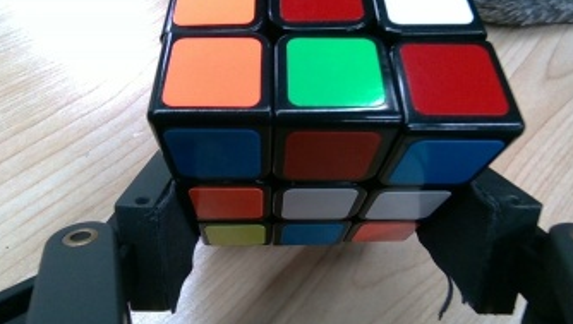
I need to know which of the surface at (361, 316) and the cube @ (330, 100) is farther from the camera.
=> surface at (361, 316)
